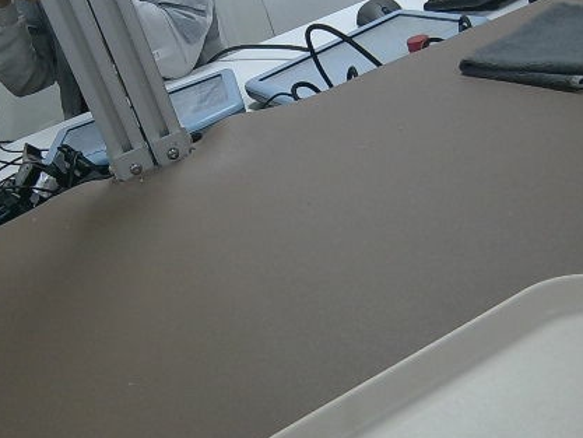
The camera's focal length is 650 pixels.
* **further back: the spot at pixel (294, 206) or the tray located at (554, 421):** The spot at pixel (294, 206).
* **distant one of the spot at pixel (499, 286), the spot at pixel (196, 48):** The spot at pixel (196, 48).
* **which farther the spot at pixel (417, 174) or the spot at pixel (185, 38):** The spot at pixel (185, 38).
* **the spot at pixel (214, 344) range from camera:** 32.4 centimetres.
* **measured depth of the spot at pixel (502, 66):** 50.0 centimetres.
